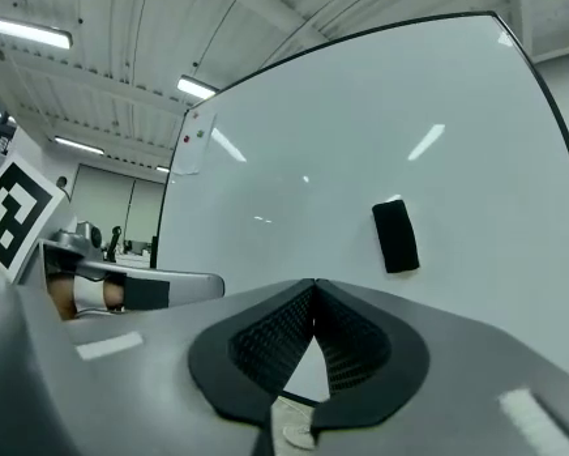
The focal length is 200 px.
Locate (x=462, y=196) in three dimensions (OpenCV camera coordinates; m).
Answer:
(0.260, -0.036, 0.217)

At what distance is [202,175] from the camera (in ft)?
1.811

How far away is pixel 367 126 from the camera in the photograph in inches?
11.97

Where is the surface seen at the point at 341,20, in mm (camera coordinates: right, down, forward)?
(380, -1609, 981)

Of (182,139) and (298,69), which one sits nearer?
(298,69)

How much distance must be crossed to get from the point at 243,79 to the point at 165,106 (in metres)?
2.594

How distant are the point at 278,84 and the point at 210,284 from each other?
50.3 cm

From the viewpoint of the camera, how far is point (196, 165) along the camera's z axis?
580 mm

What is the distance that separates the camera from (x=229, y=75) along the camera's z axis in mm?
1730

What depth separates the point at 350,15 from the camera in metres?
0.914

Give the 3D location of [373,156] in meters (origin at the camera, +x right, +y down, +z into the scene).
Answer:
(0.151, -0.120, 0.297)

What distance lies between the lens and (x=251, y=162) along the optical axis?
1.481 ft

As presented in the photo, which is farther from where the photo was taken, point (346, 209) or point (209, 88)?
point (209, 88)

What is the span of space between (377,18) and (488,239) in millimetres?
1803

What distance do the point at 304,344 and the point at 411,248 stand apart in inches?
8.98

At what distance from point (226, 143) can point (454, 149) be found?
0.533 m

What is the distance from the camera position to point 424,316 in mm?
60

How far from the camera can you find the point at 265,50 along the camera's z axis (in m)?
1.367

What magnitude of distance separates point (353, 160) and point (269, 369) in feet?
1.062

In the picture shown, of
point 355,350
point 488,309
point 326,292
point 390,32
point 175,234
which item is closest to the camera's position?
point 355,350

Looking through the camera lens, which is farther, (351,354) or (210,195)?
(210,195)

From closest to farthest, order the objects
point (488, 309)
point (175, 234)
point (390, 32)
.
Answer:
point (488, 309) → point (390, 32) → point (175, 234)

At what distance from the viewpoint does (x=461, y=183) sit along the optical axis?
21.8 centimetres
